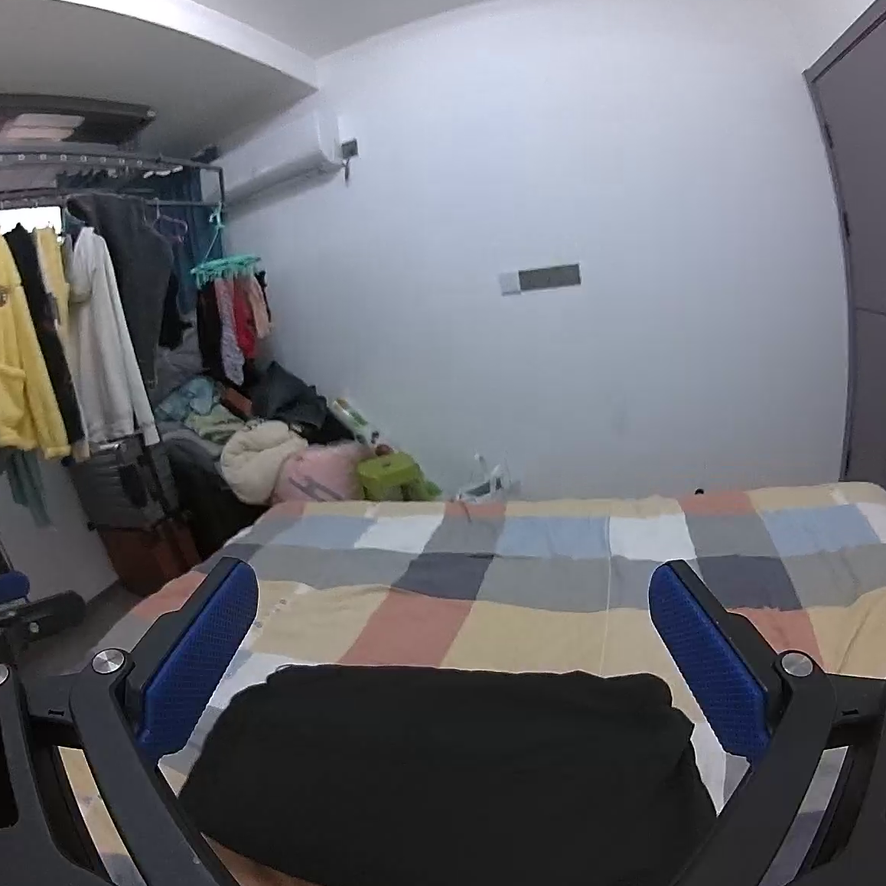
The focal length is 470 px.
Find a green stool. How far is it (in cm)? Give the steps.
Pixel: (394, 477)
Edges: (356, 476), (425, 476)
Size in the image = 425 − 356 = 69 px
True size ≈ 29.4 cm
Distance = focal length × true size / size in the image = 470 × 29.4 / 69 = 200.3 cm
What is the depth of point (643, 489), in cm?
190.6
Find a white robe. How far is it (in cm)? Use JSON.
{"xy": [104, 343], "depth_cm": 117.2}
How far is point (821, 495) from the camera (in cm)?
81.6
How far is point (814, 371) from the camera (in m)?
1.503
